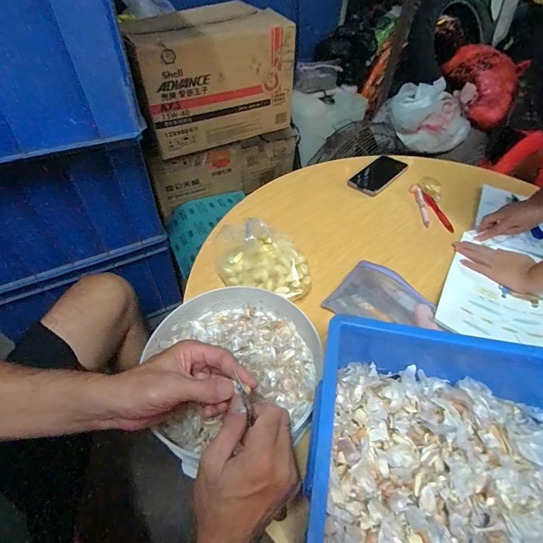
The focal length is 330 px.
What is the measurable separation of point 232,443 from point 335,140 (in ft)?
3.280

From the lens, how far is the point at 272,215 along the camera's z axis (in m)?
0.726

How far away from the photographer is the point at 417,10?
4.368 feet

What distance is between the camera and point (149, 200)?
83.7 centimetres

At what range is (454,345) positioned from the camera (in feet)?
1.284

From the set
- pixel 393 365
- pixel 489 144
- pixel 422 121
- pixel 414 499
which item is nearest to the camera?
pixel 414 499

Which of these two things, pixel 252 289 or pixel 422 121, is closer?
pixel 252 289

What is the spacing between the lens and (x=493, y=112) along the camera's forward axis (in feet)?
4.031

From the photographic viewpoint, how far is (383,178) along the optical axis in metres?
0.815

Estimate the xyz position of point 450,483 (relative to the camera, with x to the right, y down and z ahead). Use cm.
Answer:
(20.5, 24.2, 37.9)

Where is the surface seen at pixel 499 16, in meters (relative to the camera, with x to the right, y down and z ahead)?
(0.951, -1.061, 1.386)

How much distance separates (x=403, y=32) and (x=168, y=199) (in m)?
1.219

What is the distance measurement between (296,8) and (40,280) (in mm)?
1201

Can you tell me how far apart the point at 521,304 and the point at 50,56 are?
864 mm

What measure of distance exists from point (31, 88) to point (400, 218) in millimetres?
722

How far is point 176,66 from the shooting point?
726 mm

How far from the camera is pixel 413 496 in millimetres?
367

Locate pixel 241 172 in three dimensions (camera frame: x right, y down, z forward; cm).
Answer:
(-9.3, -30.7, 102.9)

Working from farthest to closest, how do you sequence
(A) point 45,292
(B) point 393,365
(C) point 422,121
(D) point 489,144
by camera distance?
1. (D) point 489,144
2. (C) point 422,121
3. (A) point 45,292
4. (B) point 393,365

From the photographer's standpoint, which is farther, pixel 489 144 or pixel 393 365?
pixel 489 144

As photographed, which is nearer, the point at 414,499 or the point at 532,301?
the point at 414,499

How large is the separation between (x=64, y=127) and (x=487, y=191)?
903 millimetres

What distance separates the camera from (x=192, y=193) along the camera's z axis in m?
0.995
